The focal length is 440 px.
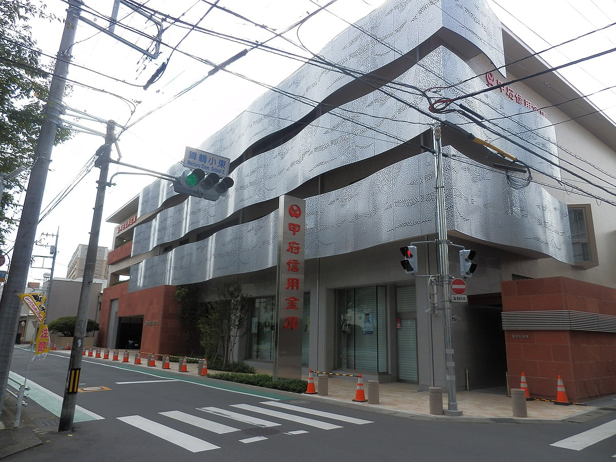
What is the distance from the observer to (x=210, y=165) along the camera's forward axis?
13.0 meters

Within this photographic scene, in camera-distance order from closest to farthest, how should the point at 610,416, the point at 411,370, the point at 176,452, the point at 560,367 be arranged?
the point at 176,452 < the point at 610,416 < the point at 560,367 < the point at 411,370

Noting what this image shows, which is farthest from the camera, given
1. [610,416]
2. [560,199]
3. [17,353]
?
[17,353]

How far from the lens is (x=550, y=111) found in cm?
2419

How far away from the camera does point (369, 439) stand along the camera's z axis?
28.4 feet

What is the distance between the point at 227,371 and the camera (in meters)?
22.2

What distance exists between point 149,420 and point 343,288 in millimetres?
12889

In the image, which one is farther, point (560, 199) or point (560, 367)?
point (560, 199)

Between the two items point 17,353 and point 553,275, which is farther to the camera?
point 17,353

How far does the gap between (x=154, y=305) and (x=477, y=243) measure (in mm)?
24909

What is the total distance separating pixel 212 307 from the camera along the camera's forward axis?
26188 mm

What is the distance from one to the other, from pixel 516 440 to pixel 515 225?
10390 mm

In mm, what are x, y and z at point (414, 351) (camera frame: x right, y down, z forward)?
(4576, 5196, 18859)

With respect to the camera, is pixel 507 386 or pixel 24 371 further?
pixel 24 371

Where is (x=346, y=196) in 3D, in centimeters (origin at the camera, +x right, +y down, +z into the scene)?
(170, -154, 1947)

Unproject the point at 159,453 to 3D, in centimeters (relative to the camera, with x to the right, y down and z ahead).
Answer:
(-257, 383, 754)

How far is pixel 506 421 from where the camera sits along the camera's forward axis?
10.8m

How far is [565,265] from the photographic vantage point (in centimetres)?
2281

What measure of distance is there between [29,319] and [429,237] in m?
63.5

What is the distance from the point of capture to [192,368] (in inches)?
988

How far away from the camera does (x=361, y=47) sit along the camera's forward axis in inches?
797

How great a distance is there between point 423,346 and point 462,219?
5.15m

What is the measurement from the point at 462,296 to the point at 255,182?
16321 mm
